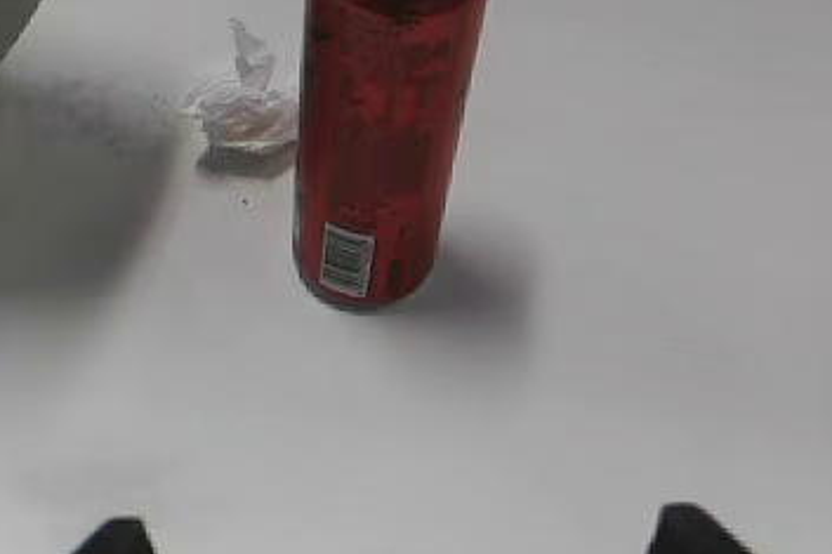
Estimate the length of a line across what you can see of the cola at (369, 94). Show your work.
Physical size ≈ 5.5 cm
Opposite edges: (299, 90), (466, 100)
Size in the image = √((466 - 299)² + (100 - 90)²) = 167 px
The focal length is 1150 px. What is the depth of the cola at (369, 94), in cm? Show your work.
Depth = focal length × physical size / size in the image = 1150 × 5.5 / 167 = 37.9 cm
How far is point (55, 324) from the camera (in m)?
0.421
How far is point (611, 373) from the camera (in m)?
0.439
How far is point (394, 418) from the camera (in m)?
0.415
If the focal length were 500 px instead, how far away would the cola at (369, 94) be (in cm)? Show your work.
Depth = focal length × physical size / size in the image = 500 × 5.5 / 167 = 16.5 cm
